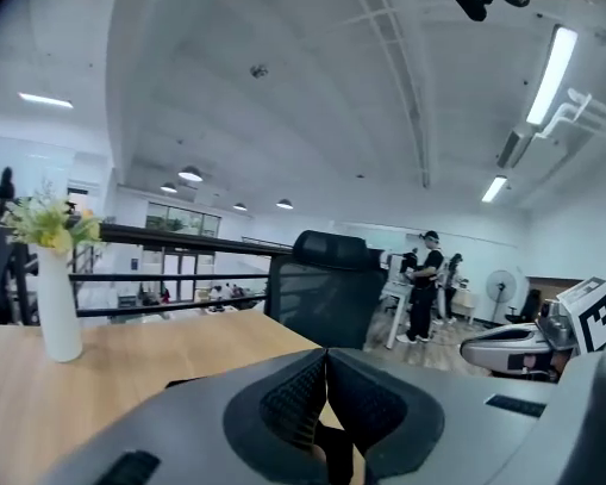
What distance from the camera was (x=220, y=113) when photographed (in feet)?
9.730

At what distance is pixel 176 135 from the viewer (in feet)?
10.947

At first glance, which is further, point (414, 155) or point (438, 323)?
point (414, 155)

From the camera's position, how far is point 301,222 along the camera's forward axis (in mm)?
5447

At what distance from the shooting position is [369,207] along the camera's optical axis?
4.735 meters

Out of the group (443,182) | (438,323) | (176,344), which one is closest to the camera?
(176,344)

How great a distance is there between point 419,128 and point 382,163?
5.164 feet

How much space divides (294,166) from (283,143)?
2.981ft

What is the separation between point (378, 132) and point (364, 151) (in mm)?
692

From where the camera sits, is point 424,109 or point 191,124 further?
point 191,124

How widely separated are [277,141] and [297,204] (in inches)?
83.38

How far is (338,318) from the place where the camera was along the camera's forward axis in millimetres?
732

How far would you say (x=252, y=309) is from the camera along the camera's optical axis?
2.436ft

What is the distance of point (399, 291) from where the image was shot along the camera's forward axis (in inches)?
74.10

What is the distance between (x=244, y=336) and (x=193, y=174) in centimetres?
401.5

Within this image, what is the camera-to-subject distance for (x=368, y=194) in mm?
4781

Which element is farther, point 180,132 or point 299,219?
point 299,219

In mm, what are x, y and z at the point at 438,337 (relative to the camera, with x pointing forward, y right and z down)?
(2082, 2085, 1450)

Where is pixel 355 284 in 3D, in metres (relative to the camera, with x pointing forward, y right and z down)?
(0.760, 0.232, 0.185)

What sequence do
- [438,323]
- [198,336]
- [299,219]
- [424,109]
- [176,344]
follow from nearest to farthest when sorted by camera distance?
1. [176,344]
2. [198,336]
3. [424,109]
4. [438,323]
5. [299,219]

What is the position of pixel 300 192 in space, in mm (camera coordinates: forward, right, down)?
(5570, -86, -1563)

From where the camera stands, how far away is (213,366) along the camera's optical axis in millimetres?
346

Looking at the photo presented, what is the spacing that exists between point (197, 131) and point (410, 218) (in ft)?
17.777
